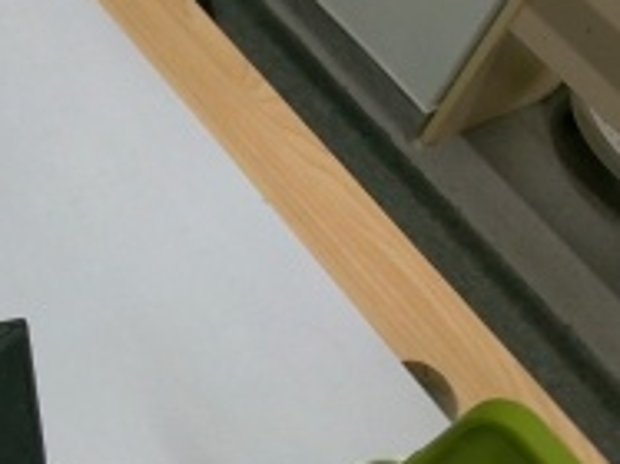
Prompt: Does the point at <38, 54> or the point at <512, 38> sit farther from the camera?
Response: the point at <512, 38>

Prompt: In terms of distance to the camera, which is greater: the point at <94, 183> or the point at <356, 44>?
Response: the point at <356, 44>

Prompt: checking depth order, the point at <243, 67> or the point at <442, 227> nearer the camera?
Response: the point at <243, 67>

